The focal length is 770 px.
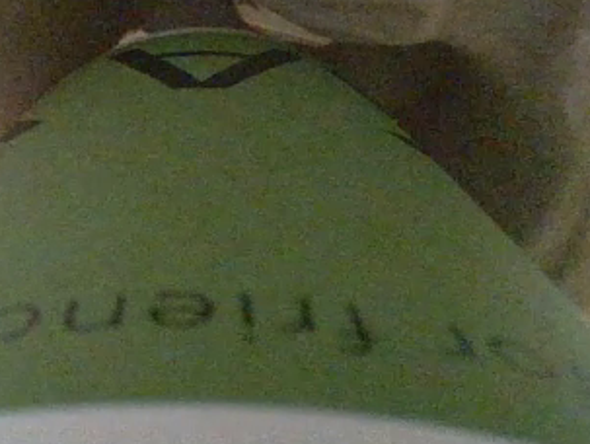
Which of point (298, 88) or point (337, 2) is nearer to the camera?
point (298, 88)

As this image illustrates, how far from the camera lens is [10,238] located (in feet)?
0.236

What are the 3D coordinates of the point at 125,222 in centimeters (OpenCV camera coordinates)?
(-1.6, 0.0, 7.2)

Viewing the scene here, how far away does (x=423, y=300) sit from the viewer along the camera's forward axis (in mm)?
67

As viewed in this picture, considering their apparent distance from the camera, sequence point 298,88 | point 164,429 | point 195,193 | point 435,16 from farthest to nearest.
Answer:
point 435,16, point 298,88, point 195,193, point 164,429

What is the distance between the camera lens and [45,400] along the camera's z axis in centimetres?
5.1

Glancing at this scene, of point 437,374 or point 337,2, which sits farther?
point 337,2

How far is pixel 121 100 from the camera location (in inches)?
4.01

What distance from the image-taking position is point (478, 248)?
0.267ft

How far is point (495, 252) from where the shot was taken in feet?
0.272

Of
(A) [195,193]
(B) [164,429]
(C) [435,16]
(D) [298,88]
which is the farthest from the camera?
(C) [435,16]

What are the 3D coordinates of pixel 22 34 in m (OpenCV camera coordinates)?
(-0.050, -0.035, 0.135)

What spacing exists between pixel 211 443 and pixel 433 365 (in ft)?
0.062

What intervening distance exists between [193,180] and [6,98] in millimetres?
72

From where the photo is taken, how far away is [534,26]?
153 millimetres

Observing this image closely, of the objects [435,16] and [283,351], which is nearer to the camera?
[283,351]

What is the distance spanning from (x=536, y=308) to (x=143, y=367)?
0.038 m

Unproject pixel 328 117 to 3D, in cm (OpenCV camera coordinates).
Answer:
(0.4, -1.4, 10.2)

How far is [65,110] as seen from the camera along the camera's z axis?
10.3 cm

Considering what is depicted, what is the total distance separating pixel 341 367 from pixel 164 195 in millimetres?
29

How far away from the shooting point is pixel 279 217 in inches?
2.95

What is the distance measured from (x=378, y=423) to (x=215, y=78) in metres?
0.068

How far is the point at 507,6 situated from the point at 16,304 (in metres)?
0.120
